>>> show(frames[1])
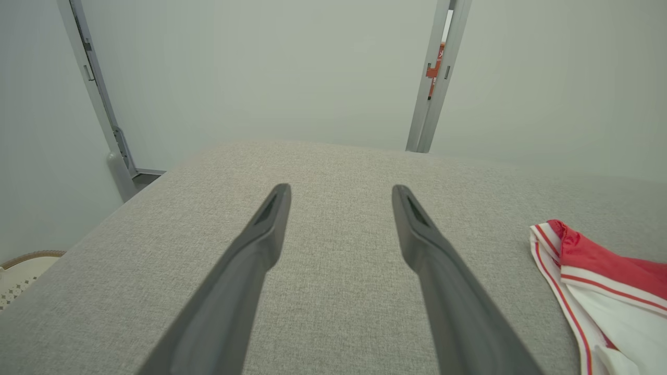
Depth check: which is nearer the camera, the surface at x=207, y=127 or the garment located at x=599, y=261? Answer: garment located at x=599, y=261
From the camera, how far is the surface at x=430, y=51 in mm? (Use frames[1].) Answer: 683
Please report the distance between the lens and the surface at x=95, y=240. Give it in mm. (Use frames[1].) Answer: 265
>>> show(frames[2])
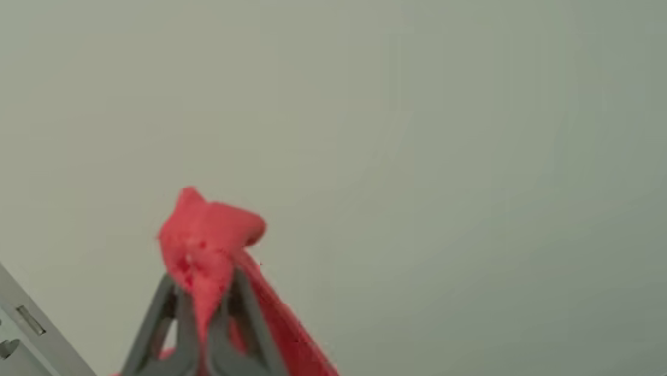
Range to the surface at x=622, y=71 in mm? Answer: 571
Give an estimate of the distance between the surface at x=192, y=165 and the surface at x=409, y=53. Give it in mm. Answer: 196
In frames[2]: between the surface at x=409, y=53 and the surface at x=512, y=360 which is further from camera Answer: surface at x=512, y=360
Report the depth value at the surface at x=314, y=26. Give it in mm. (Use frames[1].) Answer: 677
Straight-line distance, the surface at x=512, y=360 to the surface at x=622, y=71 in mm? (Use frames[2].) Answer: 284
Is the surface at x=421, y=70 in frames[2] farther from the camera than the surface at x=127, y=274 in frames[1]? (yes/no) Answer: yes
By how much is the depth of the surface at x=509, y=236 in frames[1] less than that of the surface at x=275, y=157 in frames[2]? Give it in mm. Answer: 221
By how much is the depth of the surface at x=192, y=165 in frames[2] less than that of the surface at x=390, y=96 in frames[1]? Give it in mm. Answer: 261
